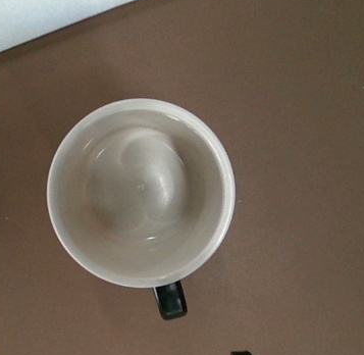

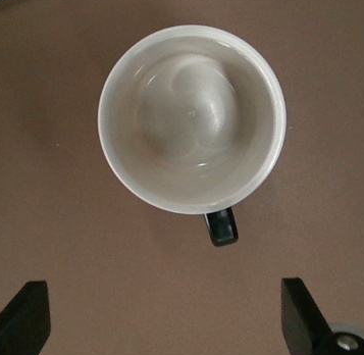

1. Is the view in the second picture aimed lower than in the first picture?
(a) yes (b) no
(a)
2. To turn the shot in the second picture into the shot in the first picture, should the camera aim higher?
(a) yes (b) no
(a)
